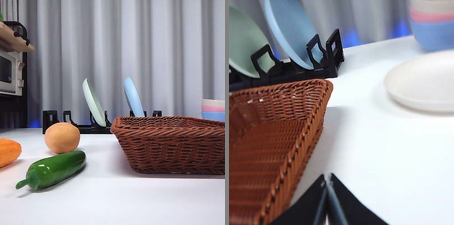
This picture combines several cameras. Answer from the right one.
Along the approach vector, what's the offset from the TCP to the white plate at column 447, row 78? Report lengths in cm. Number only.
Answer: 32.4
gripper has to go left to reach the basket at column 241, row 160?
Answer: yep
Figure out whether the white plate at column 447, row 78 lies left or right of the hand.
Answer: right
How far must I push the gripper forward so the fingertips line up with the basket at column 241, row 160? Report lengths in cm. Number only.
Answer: 21.3
